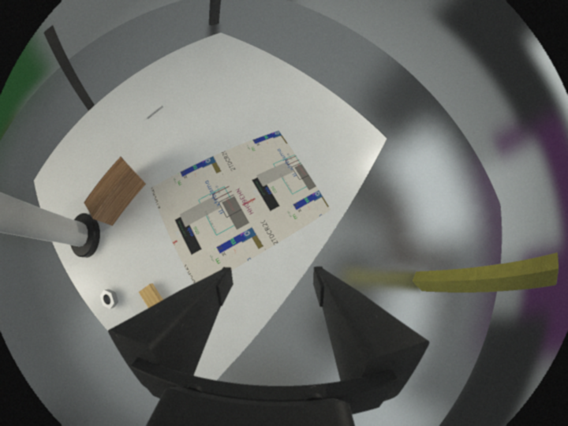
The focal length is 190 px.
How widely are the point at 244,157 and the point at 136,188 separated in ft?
0.74

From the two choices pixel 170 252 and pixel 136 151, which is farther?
pixel 136 151

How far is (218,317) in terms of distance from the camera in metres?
0.28

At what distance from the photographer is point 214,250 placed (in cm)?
30.9

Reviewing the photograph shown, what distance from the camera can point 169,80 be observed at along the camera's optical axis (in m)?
0.37

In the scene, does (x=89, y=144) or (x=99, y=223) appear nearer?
(x=99, y=223)

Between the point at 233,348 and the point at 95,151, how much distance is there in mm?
528

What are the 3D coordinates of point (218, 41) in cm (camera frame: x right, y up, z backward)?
(-23.1, 60.9, -45.6)

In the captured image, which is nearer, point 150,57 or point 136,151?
point 136,151

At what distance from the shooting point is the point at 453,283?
0.91 metres

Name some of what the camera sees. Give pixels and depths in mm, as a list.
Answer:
- block (150,295): 246 mm
- nut (106,300): 221 mm

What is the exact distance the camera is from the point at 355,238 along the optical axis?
123.7 centimetres

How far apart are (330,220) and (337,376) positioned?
1.30 metres

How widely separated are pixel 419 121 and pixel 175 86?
2.84m

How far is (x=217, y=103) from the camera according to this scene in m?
0.38

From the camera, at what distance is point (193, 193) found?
323 mm

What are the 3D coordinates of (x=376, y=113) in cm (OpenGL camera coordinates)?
(99.6, 107.2, -169.3)

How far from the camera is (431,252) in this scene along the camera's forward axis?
1427 millimetres
